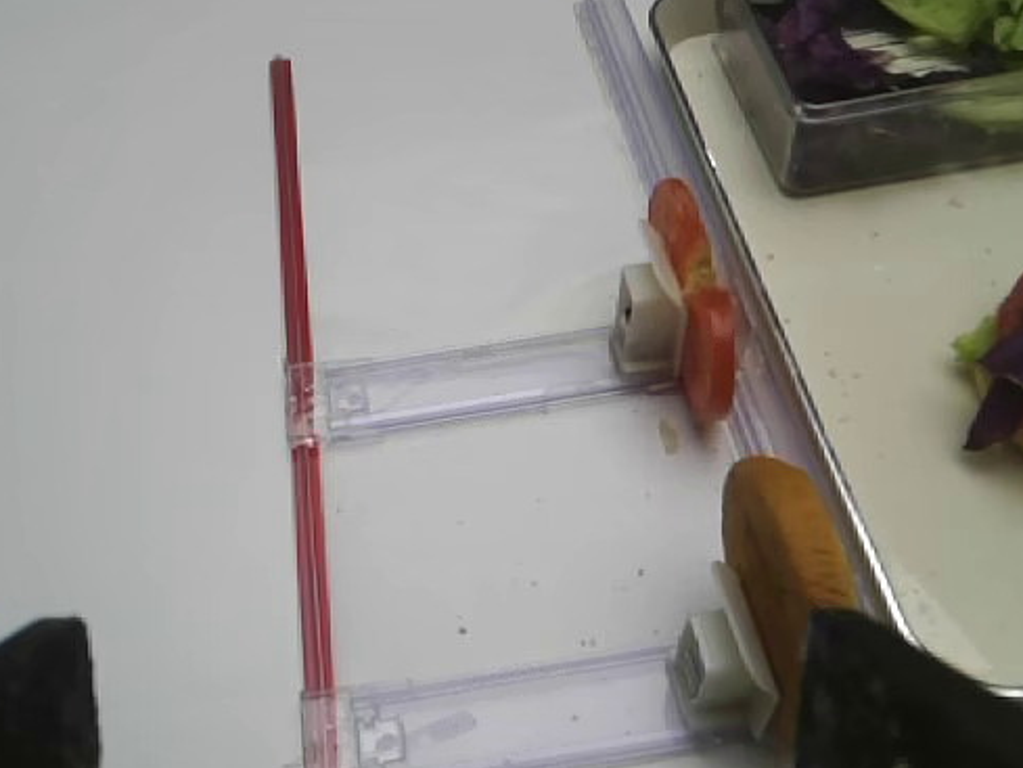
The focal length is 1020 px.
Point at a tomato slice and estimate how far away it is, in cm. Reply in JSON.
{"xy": [712, 308], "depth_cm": 34.8}
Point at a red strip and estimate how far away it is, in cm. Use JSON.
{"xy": [306, 459], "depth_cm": 39.6}
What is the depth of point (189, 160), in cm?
49.9
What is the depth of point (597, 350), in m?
0.41
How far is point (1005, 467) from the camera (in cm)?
36.6
